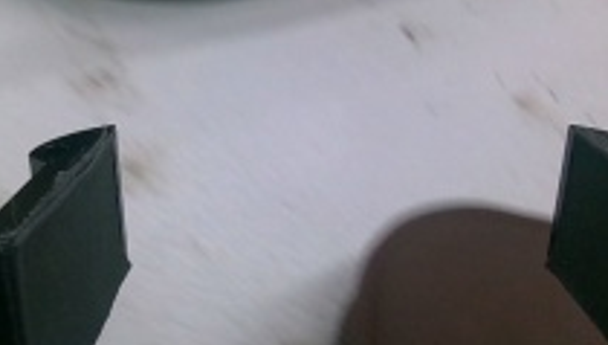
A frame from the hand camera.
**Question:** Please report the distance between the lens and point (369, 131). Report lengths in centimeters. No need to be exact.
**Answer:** 20 cm

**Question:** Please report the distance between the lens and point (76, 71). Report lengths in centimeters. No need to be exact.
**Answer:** 20 cm

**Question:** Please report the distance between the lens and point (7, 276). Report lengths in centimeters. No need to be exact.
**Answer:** 7 cm

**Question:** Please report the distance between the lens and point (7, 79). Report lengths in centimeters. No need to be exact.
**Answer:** 19 cm

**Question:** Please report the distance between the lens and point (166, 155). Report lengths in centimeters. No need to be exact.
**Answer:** 18 cm

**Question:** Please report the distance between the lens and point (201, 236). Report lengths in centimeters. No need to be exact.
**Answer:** 16 cm

